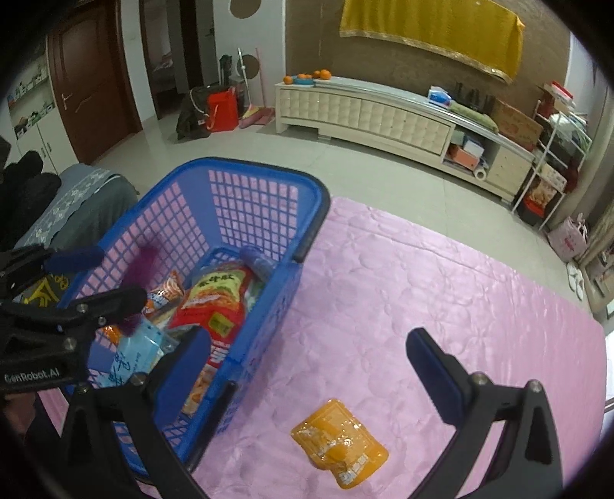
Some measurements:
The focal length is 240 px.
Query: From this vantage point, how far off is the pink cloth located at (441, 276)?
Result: I'd estimate 29.0 cm.
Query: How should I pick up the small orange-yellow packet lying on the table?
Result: Pinch it gently by its edges, without crushing it.
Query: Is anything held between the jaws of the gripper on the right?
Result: No, nothing is between them.
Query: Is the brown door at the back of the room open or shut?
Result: The brown door at the upper left looks shut.
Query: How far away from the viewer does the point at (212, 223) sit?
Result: Maybe 28.3 cm.
